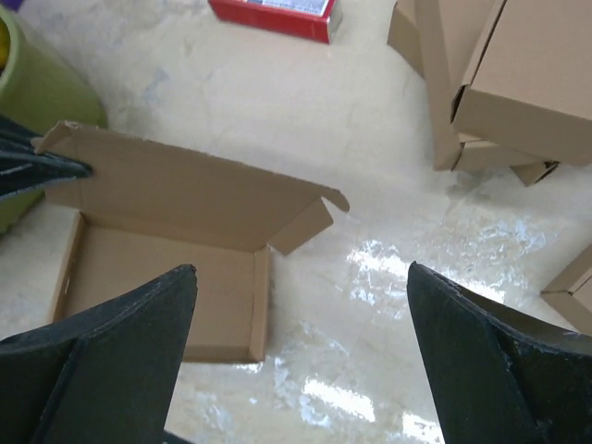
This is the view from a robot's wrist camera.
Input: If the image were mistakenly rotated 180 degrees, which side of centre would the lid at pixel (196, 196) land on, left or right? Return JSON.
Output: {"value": "right"}
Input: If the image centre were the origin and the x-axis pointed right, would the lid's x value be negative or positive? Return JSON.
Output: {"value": "negative"}
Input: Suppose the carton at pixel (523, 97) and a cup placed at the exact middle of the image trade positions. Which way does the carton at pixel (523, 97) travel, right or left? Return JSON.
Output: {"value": "left"}
